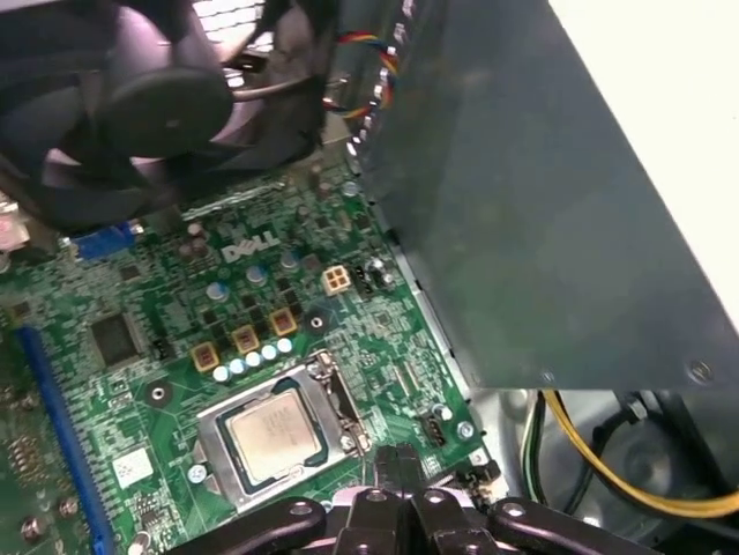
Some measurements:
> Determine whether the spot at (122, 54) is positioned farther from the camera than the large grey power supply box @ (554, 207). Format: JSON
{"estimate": false}
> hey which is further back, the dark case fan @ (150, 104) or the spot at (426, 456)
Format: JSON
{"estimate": "spot at (426, 456)"}
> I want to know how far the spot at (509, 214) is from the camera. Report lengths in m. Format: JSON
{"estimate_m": 0.147}
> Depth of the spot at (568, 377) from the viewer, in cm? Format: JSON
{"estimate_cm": 15.2}
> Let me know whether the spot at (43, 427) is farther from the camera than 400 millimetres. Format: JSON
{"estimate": false}
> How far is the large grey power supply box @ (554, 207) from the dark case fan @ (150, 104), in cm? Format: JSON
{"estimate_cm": 11.0}
